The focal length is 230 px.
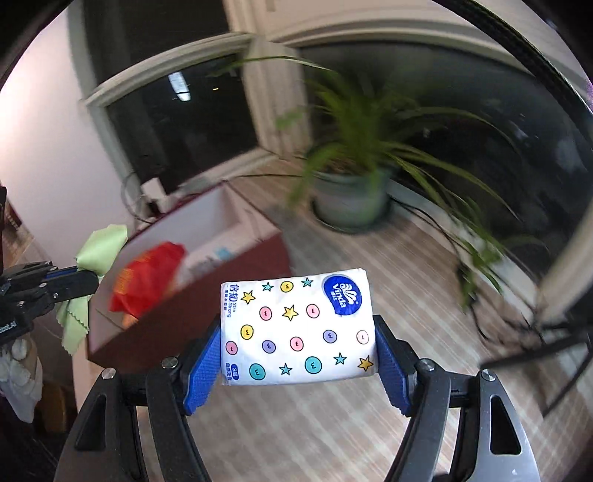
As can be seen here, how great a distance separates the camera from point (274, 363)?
0.308 feet

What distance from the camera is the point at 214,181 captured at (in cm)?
56.7

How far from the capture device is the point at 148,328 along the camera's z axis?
0.717 feet

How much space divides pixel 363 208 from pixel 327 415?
0.290 metres

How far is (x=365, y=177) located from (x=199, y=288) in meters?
0.246

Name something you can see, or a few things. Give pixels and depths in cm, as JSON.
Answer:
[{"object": "box", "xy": [237, 256], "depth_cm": 24.5}, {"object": "potted spider plant", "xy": [352, 200], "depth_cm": 32.3}, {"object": "checked carpet", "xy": [408, 297], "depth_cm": 28.9}, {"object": "red packet", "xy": [148, 274], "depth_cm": 24.3}]

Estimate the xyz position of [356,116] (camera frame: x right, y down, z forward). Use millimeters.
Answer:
(82, -196, 268)

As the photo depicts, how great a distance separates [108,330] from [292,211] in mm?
402

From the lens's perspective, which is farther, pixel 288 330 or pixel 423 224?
pixel 423 224

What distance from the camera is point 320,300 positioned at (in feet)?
0.341

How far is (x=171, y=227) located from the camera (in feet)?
1.167

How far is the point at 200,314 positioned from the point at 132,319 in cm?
11.4

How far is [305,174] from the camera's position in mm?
242

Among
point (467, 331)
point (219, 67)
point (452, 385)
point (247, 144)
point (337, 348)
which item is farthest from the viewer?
point (247, 144)

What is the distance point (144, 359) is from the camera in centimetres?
23.9

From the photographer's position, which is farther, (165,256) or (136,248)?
(136,248)

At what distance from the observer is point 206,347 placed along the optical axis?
0.086 meters

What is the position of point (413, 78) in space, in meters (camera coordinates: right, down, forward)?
(0.181, -0.279, 0.240)
